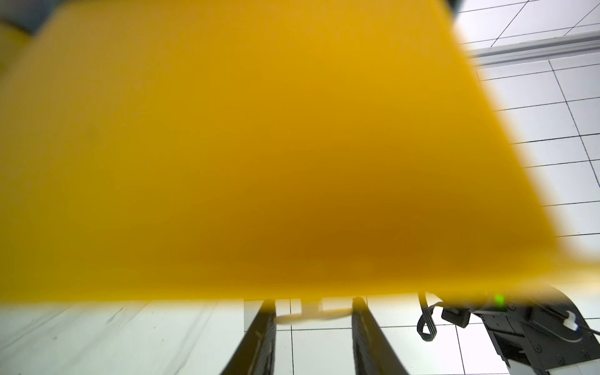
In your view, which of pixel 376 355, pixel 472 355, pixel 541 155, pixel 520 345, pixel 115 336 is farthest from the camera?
pixel 541 155

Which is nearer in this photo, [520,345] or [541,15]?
[520,345]

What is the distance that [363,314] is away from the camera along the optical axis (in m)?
0.082

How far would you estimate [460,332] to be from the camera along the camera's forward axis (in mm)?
413

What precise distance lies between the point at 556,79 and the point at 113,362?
90.3cm

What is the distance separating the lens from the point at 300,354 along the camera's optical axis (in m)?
0.432

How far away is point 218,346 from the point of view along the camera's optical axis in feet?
1.101

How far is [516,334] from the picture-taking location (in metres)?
0.212

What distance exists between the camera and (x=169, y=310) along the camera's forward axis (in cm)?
24.2

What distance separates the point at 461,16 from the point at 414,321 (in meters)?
0.585

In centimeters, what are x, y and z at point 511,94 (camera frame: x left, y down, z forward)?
(-48.4, -20.7, 50.0)

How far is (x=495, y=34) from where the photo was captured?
46.7 centimetres

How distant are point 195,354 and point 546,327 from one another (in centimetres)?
38.7

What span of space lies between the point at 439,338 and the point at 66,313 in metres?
0.541

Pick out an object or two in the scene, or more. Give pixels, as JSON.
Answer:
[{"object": "pale handle", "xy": [312, 313]}]

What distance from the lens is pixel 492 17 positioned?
429 millimetres

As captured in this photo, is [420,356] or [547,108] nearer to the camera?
[420,356]

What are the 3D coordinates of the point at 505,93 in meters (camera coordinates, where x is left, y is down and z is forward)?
(-0.471, -0.212, 0.502)
